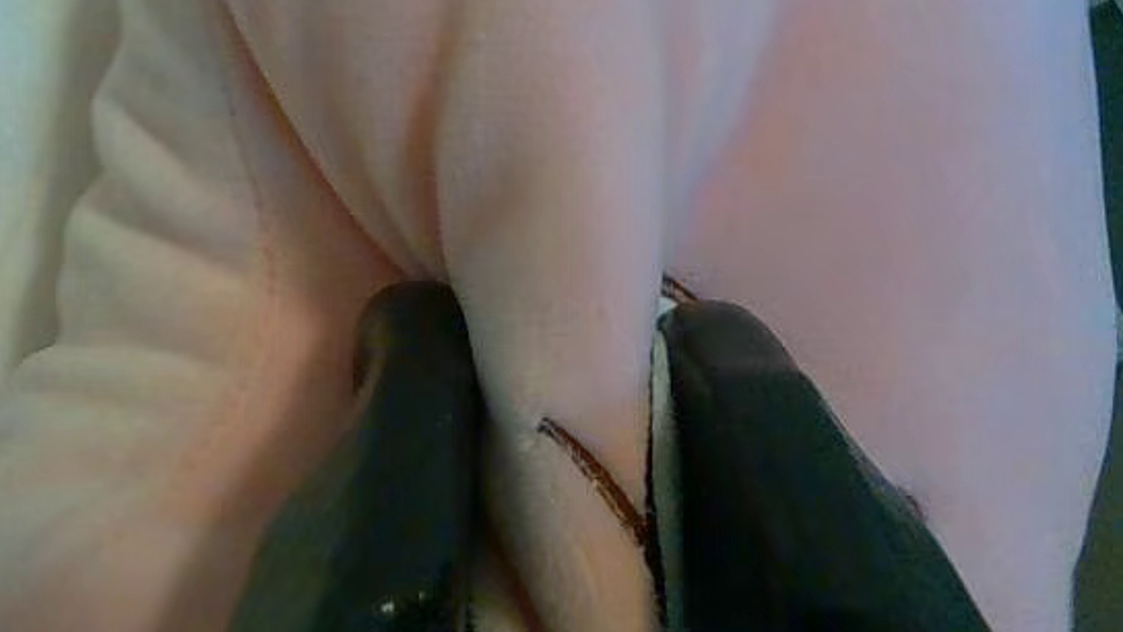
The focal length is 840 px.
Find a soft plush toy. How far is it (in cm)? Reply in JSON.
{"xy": [552, 38], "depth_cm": 7.9}
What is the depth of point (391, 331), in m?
0.083
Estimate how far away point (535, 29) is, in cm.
7.9
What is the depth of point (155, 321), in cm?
11.0
